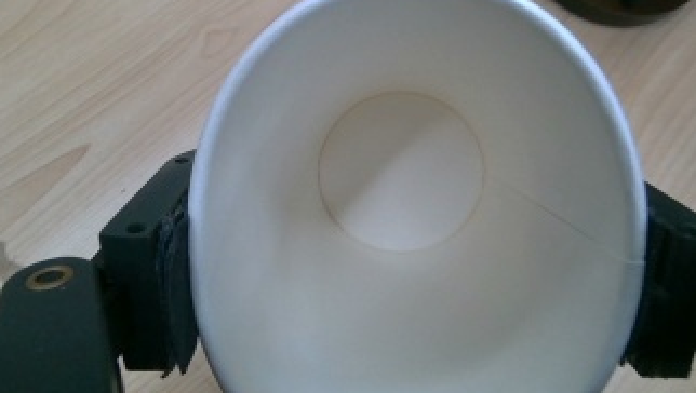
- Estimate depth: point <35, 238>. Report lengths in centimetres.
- 18.7 cm or so.
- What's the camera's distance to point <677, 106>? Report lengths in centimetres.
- I'd estimate 24.1 cm.
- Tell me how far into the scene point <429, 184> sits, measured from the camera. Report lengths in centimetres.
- Roughly 13.4 cm.
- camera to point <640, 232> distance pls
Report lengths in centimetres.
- Approximately 7.5 cm.
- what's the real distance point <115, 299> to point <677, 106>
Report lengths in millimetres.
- Roughly 275 mm in a straight line.
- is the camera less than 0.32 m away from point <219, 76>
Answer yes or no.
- yes
